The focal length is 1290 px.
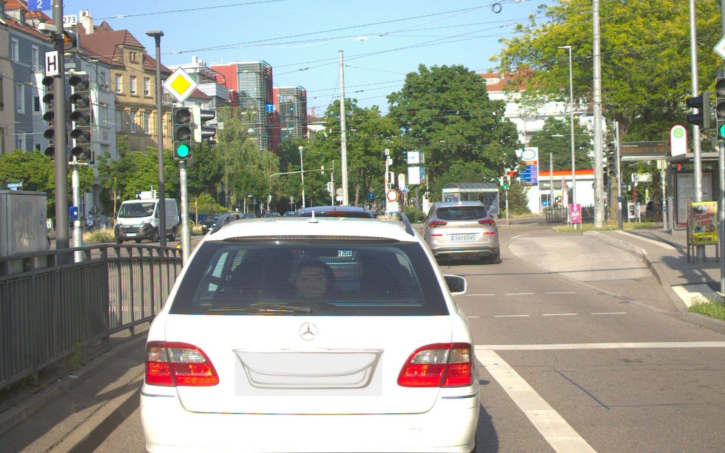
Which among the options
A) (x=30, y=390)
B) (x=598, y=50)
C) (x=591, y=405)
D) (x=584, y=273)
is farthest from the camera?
(x=598, y=50)

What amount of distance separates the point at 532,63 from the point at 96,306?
58560 mm

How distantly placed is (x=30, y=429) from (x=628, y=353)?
7.14 metres

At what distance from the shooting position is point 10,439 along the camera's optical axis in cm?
783

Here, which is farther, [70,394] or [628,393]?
[628,393]

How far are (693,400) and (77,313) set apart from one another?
504 cm

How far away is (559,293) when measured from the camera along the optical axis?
73.0 ft

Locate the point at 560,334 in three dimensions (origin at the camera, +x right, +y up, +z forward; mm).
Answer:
(2399, -1337, 15492)

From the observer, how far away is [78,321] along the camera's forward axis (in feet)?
35.1

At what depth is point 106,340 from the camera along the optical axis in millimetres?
11787

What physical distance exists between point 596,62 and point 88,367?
2352 inches

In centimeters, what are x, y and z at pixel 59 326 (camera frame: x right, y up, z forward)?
(-232, -80, 998)

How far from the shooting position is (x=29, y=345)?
29.6 feet

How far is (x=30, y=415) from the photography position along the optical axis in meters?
8.36

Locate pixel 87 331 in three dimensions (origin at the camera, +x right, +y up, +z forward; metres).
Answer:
(-2.31, -0.92, 10.96)

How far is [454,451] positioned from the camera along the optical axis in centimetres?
593

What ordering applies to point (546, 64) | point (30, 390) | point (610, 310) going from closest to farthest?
point (30, 390) → point (610, 310) → point (546, 64)

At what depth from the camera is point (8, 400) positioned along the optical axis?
883 cm

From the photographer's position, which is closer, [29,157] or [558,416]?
[558,416]

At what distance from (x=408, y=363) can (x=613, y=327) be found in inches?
426

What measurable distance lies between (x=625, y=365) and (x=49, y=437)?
620 cm

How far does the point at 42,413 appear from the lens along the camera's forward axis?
8.71m

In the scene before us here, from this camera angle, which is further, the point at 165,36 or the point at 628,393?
the point at 165,36
